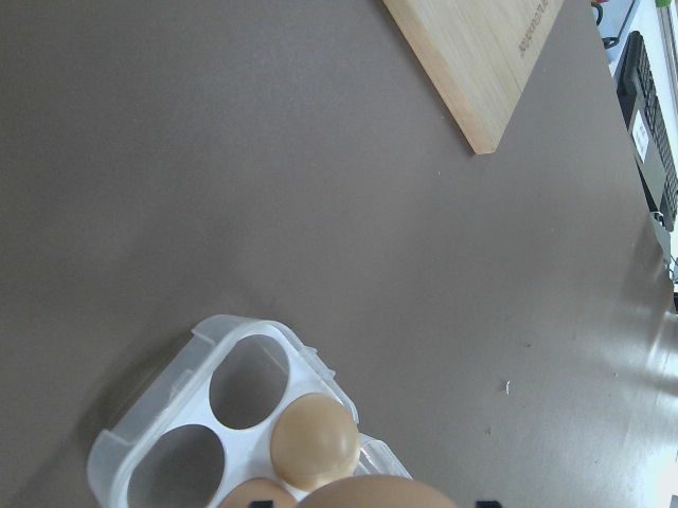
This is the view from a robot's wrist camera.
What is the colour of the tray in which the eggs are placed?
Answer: The egg tray is a translucent white.
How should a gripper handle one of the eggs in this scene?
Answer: The gripper should close gently around the egg and apply only light, even force, as the shell may crack.
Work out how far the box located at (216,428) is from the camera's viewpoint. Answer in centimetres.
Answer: 20.1
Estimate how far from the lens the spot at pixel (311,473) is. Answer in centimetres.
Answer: 20.8
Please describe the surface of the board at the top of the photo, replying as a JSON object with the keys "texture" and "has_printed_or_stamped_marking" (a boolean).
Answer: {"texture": "wood grain", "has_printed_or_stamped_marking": true}
